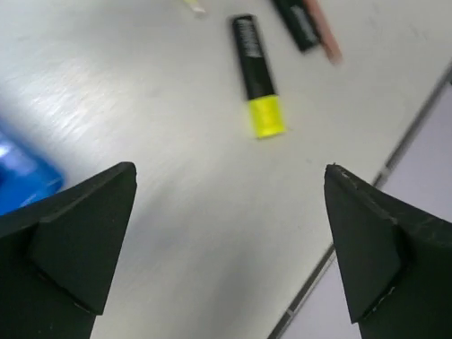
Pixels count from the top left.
In the left-right direction, the yellow highlighter at (260, 91) is displaced from the claw by 2 cm to the right.
Along the gripper's pointing direction, the yellow highlighter at (260, 91) lies ahead of the fingertips by 13 cm.
